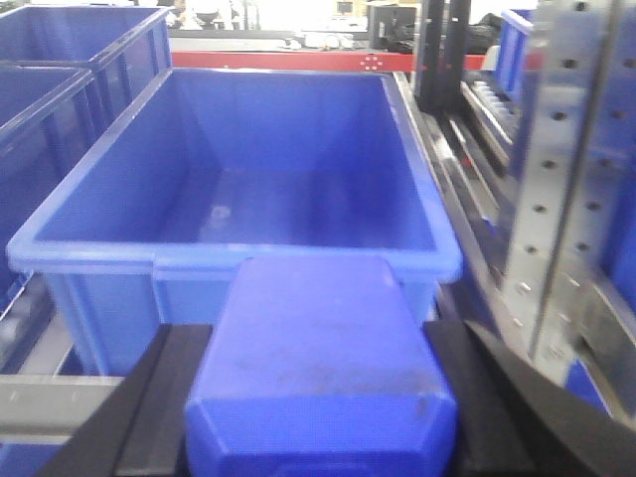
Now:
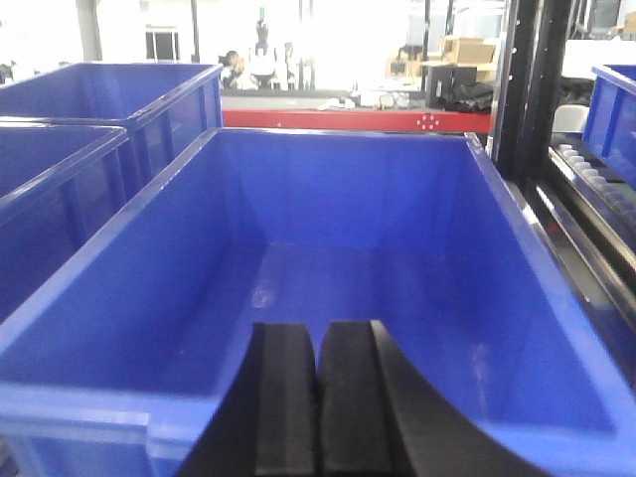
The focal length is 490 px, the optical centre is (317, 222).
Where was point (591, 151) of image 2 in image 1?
[501, 87]
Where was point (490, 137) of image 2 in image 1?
[413, 75]
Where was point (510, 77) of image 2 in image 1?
[428, 20]
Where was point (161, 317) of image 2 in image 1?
[140, 221]
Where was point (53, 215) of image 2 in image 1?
[40, 143]
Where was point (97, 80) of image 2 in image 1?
[47, 24]
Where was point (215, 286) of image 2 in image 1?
[179, 203]
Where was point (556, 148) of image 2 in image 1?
[471, 84]
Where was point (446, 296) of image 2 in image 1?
[367, 204]
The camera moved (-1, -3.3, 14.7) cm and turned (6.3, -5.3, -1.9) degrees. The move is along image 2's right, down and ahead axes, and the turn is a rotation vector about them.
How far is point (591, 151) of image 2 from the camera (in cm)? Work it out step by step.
In image 1: (501, 87)
Lens distortion: small
With the camera's turn undone = (501, 87) rotated by (-6.3, 5.3, 1.9) degrees = (553, 146)
Disparity in x = 553 - 591 = -38 px
Pixels from centre = 553 - 317 = 236 px
Depth = (focal length * move right - pixels from centre * move ahead) / disparity = (490 * (-1) - 236 * 14.7) / (-38) = (-490 - 3469.2) / (-38) = -3959.2 / (-38) = 104.2 cm
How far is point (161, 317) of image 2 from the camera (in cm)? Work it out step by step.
In image 1: (140, 221)
Lens distortion: small
With the camera's turn undone = (140, 221) rotated by (-6.3, 5.3, 1.9) degrees = (188, 269)
Disparity in y = 269 - 317 = -48 px
Pixels from centre = 269 - 222 = 47 px
Depth = (focal length * move down - pixels from centre * move ahead) / disparity = (490 * (-3.3) - 47 * 14.7) / (-48) = (-1617 - 690.9) / (-48) = -2307.9 / (-48) = 48.1 cm
